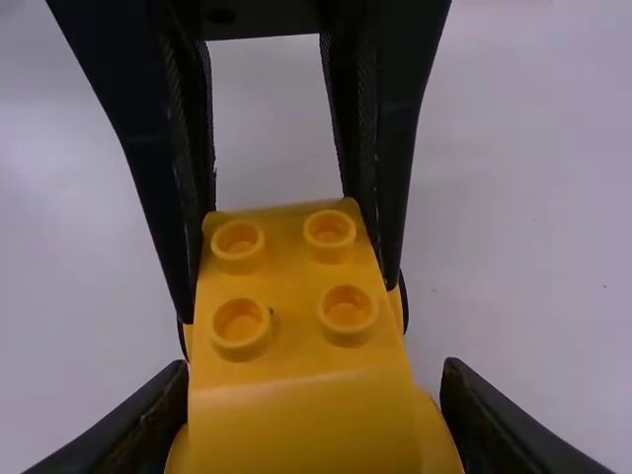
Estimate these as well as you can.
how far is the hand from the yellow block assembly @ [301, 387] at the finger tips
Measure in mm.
About 36 millimeters.
